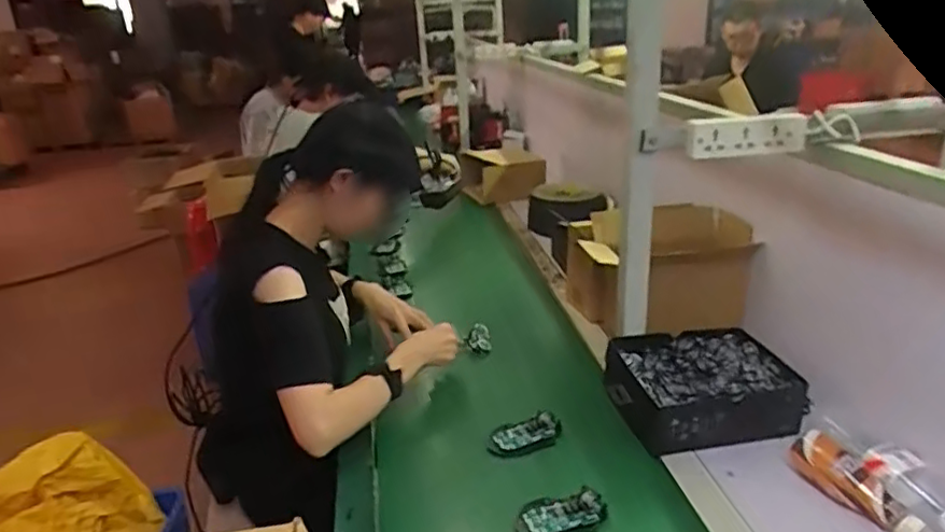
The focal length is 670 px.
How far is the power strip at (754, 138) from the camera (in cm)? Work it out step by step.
Edges: (684, 142), (807, 132)
Real size ≈ 17.5 cm
Apparent size = √((807 - 684)² + (142 - 132)²) = 123 px
Depth = focal length · real size / apparent size = 670 · 17.5 / 123 = 95.3 cm
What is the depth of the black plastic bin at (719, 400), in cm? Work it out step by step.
Edges: (612, 403), (799, 374)
Real size ≈ 28.7 cm
Apparent size = √((799 - 612)² + (403 - 374)²) = 189 px
Depth = focal length · real size / apparent size = 670 · 28.7 / 189 = 101.7 cm
